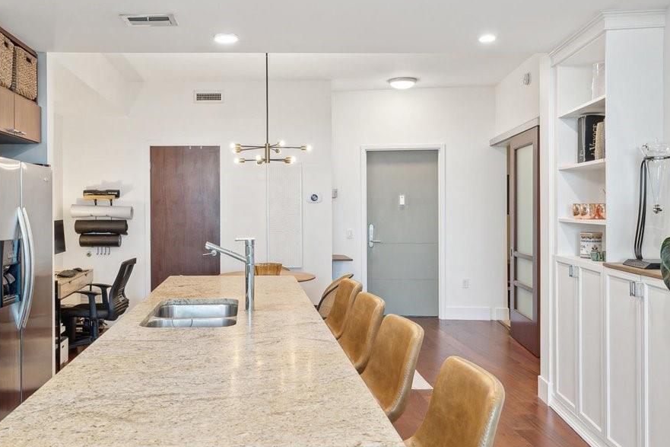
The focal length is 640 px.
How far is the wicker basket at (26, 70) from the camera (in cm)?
410.9
